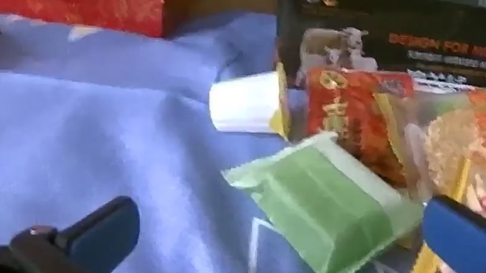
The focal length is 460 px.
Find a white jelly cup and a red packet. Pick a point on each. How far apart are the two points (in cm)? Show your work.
White jelly cup: at (245, 102), depth ≈ 26.2 cm
Red packet: at (355, 121), depth ≈ 26.4 cm
Offset across the image ≈ 6.4 cm
Depth offset = 26.4 - 26.2 = 0.2 cm
Straight-line distance = √(offset across the image² + depth offset²) = √(6.4² + 0.2²) = 6.4 cm
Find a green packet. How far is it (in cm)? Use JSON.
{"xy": [325, 206], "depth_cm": 19.2}
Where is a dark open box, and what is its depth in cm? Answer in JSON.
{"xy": [398, 26], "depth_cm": 32.9}
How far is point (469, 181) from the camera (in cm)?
20.4
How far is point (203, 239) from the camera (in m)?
0.19
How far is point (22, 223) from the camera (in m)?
0.18
